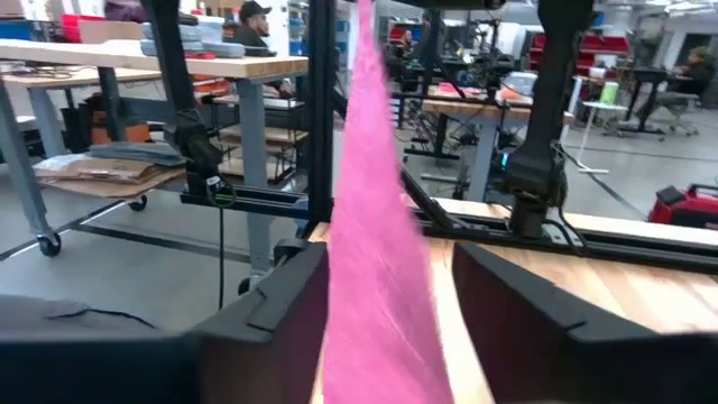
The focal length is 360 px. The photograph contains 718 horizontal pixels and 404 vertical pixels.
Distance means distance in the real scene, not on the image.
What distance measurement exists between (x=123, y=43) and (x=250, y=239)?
0.934 metres

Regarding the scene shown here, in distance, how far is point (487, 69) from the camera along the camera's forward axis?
206.5cm

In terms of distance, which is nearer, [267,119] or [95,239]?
[267,119]

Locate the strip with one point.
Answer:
(376, 235)

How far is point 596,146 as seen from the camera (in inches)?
177.86

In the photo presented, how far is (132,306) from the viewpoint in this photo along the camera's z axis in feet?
4.943

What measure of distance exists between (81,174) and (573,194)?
328.0cm

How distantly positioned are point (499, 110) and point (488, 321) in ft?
6.780

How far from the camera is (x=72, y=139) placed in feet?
7.909

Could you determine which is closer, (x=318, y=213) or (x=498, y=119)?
(x=318, y=213)

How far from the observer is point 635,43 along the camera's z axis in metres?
4.633

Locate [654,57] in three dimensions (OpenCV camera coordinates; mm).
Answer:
(3773, -1799, 4565)

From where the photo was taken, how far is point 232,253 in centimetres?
187.1

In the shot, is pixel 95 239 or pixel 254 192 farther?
pixel 95 239

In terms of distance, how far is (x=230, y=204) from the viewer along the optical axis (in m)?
0.702

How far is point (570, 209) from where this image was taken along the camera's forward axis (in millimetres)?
2666

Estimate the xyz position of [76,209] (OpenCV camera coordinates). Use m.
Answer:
(-1.757, 0.061, 2.255)

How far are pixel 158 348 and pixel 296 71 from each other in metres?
1.612
